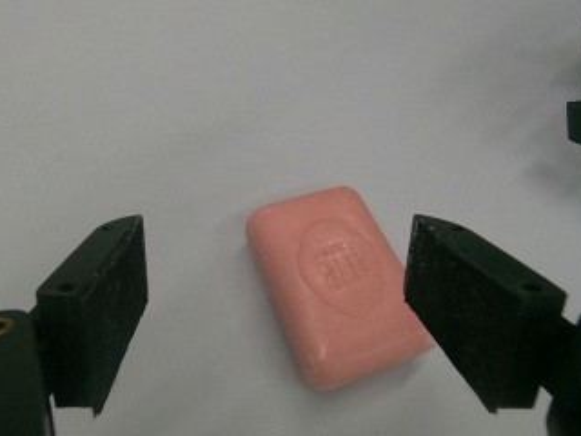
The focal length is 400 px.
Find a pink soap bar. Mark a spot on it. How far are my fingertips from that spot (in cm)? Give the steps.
Where the fingertips would meet: at (268, 244), depth ≈ 11.4 cm
Pink soap bar: at (329, 262), depth ≈ 15.4 cm
Forward = object depth - fingertip depth = 15.4 - 11.4 = 4.0 cm
Right of the fingertips ≈ 2.8 cm
Down from the fingertips ≈ 1.0 cm
Total distance = sqrt(forward^2 + right^2 + down^2) = sqrt(4.0^2 + 2.8^2 + 1.0^2) = 5.0 cm
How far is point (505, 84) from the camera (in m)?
0.25
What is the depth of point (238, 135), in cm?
22.7
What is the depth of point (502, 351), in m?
0.07
